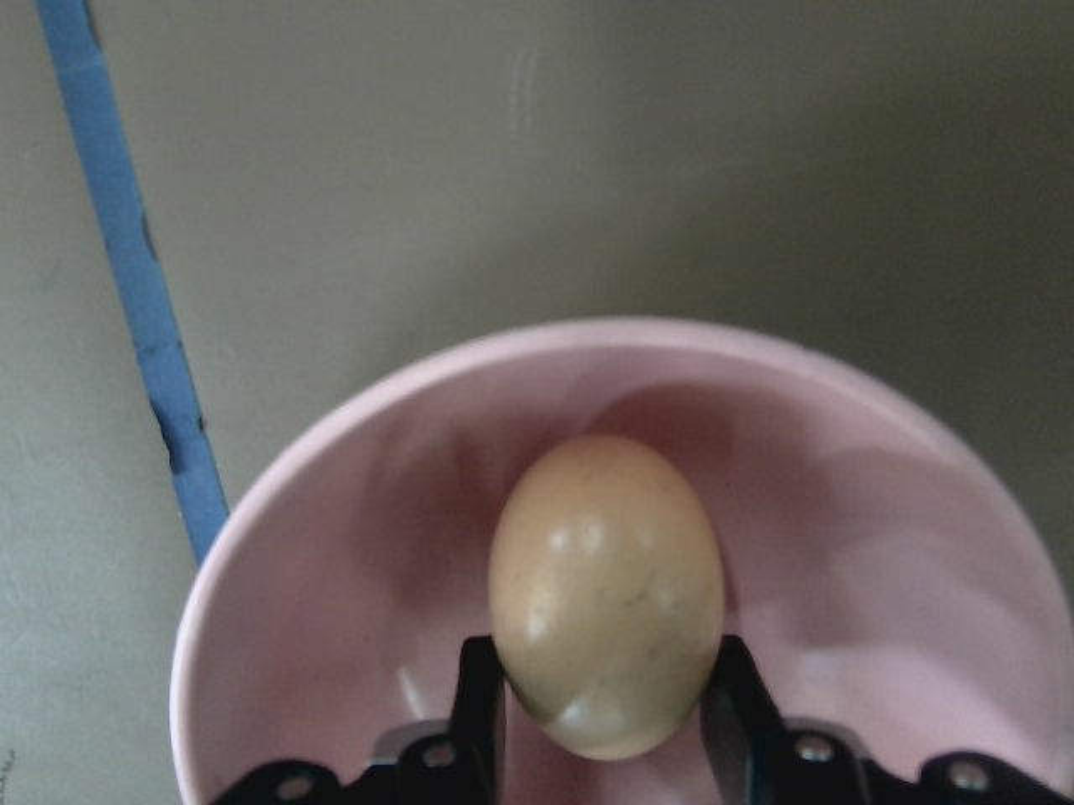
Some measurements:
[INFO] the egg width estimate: 1.7 inches
